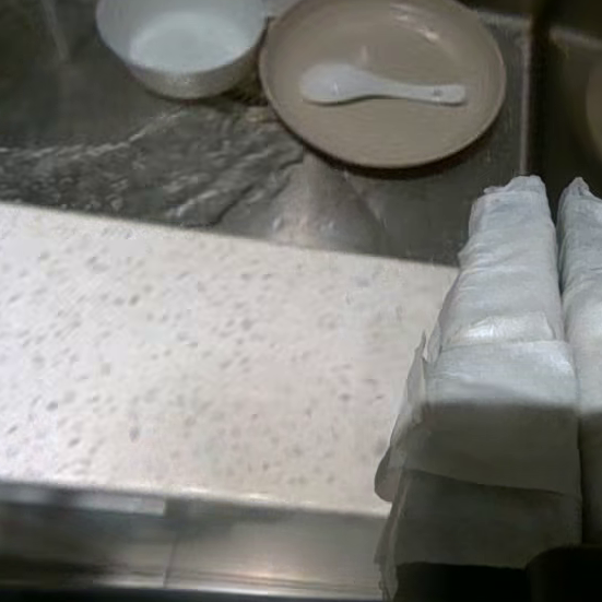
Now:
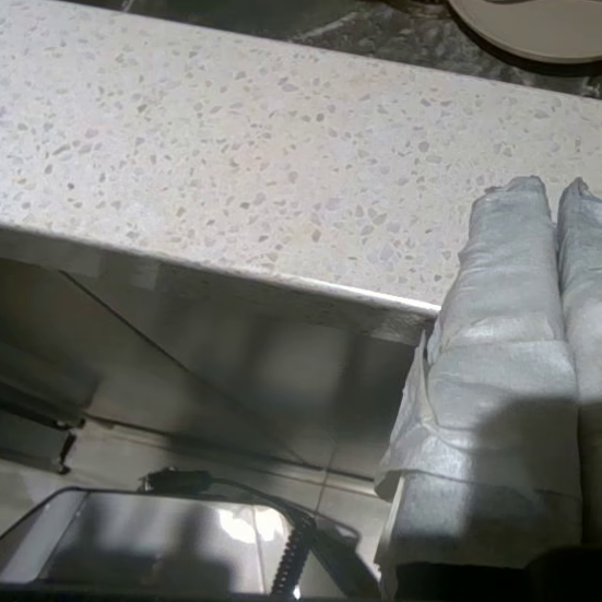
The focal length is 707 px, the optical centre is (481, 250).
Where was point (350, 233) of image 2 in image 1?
[172, 426]
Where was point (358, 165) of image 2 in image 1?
[178, 351]
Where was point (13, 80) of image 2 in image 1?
out of view
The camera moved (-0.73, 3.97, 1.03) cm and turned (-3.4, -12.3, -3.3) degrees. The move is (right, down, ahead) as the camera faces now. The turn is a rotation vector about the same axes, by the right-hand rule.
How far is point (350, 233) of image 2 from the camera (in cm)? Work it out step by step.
Match in image 1: (172, 426)
Lens distortion: small
With the camera's turn undone = (172, 426) rotated by (3.4, 12.3, 3.3) degrees = (335, 359)
Shift in y = 359 - 233 = 126 px
Pixels from centre = 359 - 250 = 109 px
Depth = (focal length * move down - pixels from centre * move ahead) / shift = (707 * 3.97 - 109 * 1.03) / 126 = (2806.79 - 112.27) / 126 = 2694.52 / 126 = 21.4 cm
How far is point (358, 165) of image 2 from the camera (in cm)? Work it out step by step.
Match in image 1: (178, 351)
Lens distortion: small
With the camera's turn undone = (178, 351) rotated by (3.4, 12.3, 3.3) degrees = (342, 291)
Shift in y = 291 - 165 = 126 px
Pixels from centre = 291 - 250 = 41 px
Depth = (focal length * move down - pixels from centre * move ahead) / shift = (707 * 3.97 - 41 * 1.03) / 126 = (2806.79 - 42.23) / 126 = 2764.56 / 126 = 21.9 cm
